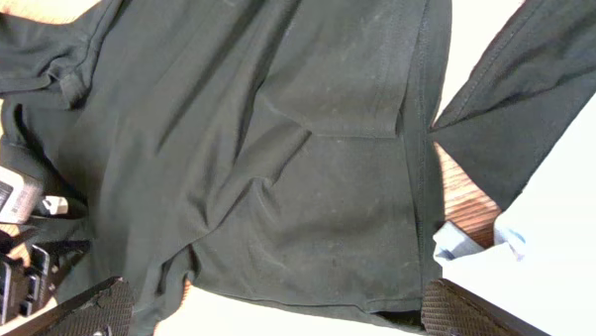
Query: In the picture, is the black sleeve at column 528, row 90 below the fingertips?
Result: no
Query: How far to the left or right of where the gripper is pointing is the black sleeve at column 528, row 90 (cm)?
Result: right by 15.1
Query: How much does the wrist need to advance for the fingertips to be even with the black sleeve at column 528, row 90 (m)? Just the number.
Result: 0.126
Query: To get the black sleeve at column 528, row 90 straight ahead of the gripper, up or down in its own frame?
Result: up
